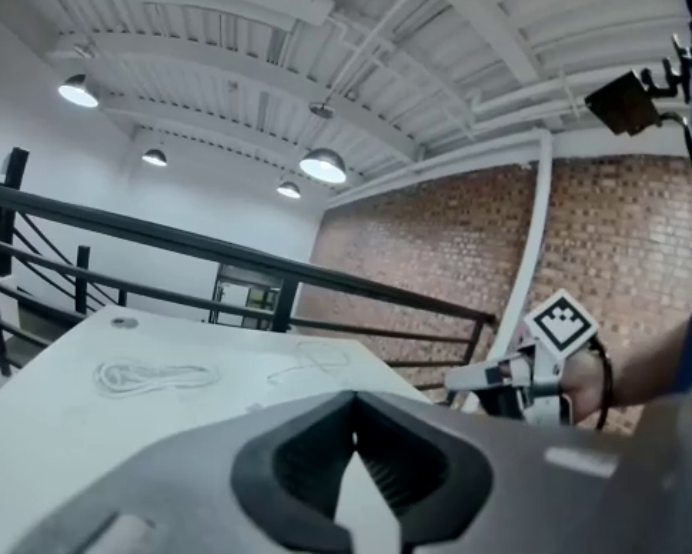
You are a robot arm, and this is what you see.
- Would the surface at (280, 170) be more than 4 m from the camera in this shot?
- yes
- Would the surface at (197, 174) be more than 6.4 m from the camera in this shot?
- no
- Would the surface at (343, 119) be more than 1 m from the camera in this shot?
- yes
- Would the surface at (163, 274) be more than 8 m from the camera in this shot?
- no
